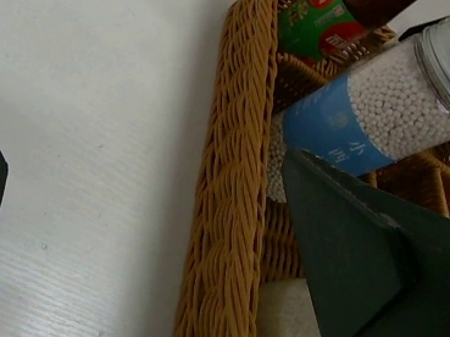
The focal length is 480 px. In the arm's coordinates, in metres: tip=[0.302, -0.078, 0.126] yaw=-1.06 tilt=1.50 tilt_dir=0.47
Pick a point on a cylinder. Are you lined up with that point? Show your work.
Cylinder: at (385, 112)
Spot straight below the gripper: (14, 254)
Offset right in the image ≈ 0.147 m
Offset up in the image ≈ 0.070 m
Image right, in the arm's axes = (cos(yaw), sin(yaw)) = (cos(-1.06), sin(-1.06)) = (0.489, -0.872)
Image up, in the arm's axes = (-sin(yaw), cos(yaw)) = (0.872, 0.489)
Move = offset right × image right + offset up × image up = 0.147 × (0.489, -0.872) + 0.070 × (0.872, 0.489) = (0.133, -0.094) m
Goal = tip + move = (0.302, -0.078) + (0.133, -0.094) = (0.435, -0.172) m
Distance to move = √(0.133² + (-0.094)²) = 0.163 m
Lined up (within 0.02 m)? 0.163 ≥ 0.02, so no
